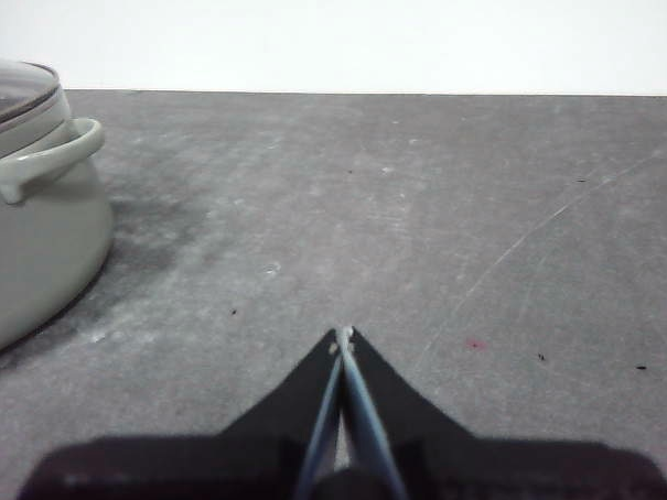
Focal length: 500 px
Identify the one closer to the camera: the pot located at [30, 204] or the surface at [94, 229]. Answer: The pot located at [30, 204]
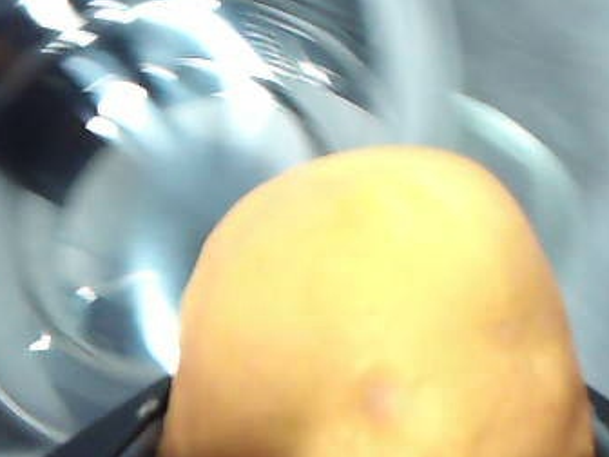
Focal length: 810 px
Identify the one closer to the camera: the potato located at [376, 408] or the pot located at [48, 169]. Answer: The potato
